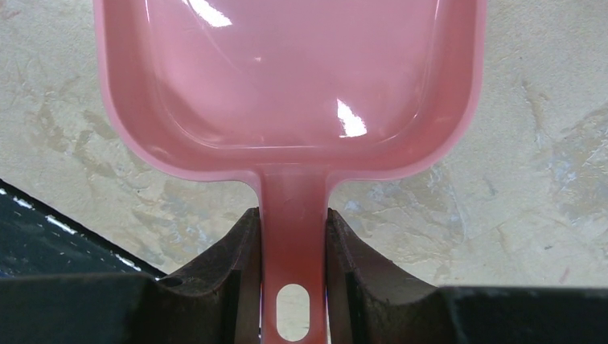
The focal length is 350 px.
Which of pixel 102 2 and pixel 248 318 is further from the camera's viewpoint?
pixel 102 2

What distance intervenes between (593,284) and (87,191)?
355 millimetres

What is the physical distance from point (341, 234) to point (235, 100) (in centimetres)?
7.4

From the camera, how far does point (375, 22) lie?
0.474ft

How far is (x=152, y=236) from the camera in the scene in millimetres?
217

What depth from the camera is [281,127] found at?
0.148 metres

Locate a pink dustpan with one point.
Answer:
(288, 64)

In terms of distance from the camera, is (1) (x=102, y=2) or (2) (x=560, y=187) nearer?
(1) (x=102, y=2)

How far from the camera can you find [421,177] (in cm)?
20.6

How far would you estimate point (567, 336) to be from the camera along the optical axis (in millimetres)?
31

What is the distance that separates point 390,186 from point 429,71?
0.079m

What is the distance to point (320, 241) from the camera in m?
0.130

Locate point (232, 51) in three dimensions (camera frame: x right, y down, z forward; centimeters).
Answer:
(-3.0, -5.0, 14.4)

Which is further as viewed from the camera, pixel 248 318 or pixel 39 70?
pixel 39 70

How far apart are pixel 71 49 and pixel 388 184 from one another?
0.178 metres

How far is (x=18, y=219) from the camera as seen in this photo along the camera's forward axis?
0.659ft

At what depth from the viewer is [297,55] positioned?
14.5 cm

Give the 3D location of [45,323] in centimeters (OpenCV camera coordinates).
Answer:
(-2.4, 1.4, 3.1)
